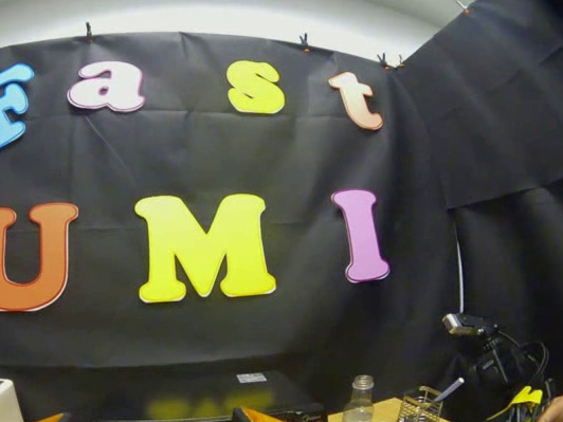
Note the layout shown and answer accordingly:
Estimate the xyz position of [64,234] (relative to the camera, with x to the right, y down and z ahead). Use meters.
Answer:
(-0.489, 0.047, 0.653)

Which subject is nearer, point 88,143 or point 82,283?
point 82,283

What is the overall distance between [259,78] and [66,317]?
968mm

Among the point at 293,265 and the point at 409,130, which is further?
the point at 409,130

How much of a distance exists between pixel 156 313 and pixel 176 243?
0.626 feet

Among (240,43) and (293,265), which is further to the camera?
(240,43)

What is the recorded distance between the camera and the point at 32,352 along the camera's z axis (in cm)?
53.3

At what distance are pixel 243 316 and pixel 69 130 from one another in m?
0.702

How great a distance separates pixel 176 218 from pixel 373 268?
0.559m

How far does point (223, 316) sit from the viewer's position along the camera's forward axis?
2.413ft

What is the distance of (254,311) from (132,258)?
0.321 metres

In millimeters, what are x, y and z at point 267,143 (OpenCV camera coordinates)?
(-30, -216, 949)

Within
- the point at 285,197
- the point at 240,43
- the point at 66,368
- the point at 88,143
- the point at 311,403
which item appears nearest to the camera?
the point at 311,403

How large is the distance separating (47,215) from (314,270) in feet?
2.241

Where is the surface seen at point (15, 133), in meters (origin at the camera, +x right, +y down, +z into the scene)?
(-0.660, -0.275, 0.672)

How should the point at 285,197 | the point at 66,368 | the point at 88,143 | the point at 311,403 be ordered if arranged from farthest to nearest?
1. the point at 285,197
2. the point at 88,143
3. the point at 66,368
4. the point at 311,403

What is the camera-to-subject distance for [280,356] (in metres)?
0.757

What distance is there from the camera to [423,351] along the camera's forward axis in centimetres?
93.6

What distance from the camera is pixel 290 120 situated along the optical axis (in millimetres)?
1011

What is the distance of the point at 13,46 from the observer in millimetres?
744

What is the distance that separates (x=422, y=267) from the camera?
1013 millimetres

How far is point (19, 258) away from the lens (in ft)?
1.949

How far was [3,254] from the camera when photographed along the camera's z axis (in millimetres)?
577
